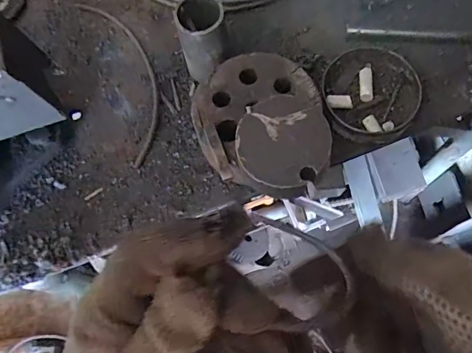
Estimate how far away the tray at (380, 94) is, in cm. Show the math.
Edge pixels: (320, 92), (423, 92)
True size ≈ 9.6 cm
Size in pixels = 423 − 320 = 103 px
Focal length ≈ 440 px
Distance = focal length × true size / size in pixels = 440 × 9.6 / 103 = 41.0 cm
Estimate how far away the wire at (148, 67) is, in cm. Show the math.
Edge pixels: (78, 2), (139, 167)
True size ≈ 17.0 cm
Size in pixels = √((139 − 78)² + (167 − 2)²) = 176 px
Distance = focal length × true size / size in pixels = 440 × 17.0 / 176 = 42.5 cm
